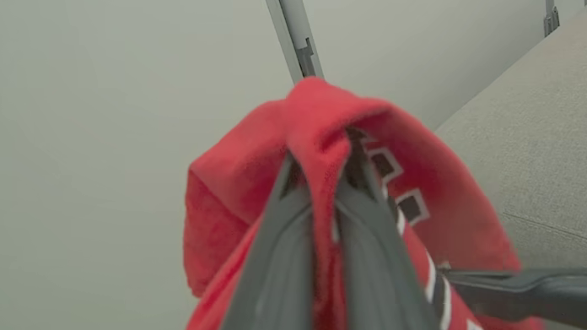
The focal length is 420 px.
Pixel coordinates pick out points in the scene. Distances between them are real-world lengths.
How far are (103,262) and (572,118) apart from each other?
25.63 inches

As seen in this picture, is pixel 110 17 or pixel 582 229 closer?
pixel 582 229

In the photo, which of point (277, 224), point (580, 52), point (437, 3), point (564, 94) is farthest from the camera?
point (437, 3)

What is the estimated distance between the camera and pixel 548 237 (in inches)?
16.00

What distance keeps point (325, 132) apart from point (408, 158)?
0.034 m

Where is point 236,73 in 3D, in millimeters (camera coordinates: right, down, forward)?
(-91, -149, 667)

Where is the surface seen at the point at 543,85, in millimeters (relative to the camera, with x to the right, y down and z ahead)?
(382, -118, 581)

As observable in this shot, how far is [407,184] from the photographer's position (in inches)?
4.51

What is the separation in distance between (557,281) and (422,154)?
0.048 meters

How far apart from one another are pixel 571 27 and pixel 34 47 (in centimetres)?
93.3

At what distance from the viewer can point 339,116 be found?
8.9 centimetres

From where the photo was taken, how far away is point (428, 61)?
96.6 cm

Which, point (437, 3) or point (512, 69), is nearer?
point (512, 69)

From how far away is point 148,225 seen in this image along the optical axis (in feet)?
2.080

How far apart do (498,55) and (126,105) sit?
1.056 metres

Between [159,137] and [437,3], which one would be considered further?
[437,3]

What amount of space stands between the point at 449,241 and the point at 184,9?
1.867 feet

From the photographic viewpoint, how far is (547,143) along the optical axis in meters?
0.472

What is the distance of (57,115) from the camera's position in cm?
53.2

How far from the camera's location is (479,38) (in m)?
1.078

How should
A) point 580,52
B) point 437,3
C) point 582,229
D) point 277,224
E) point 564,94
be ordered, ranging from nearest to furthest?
point 277,224 < point 582,229 < point 564,94 < point 580,52 < point 437,3

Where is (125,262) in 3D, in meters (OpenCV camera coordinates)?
(-0.233, 0.133, 0.625)

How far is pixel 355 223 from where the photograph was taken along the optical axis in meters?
0.075
